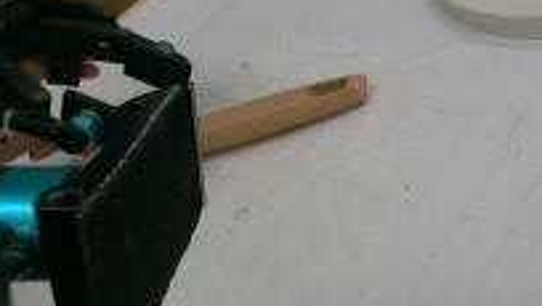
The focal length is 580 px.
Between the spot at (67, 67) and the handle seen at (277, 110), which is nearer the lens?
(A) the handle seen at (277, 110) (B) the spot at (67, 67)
(A) the handle seen at (277, 110)
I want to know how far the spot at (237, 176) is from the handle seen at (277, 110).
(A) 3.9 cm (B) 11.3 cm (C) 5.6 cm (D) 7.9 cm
(A) 3.9 cm
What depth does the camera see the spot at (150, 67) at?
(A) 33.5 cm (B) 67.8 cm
(A) 33.5 cm
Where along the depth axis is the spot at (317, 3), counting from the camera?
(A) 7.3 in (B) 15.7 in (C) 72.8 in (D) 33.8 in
(B) 15.7 in
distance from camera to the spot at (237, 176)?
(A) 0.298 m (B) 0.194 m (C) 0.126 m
(A) 0.298 m
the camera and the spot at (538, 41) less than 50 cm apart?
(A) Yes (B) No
(A) Yes
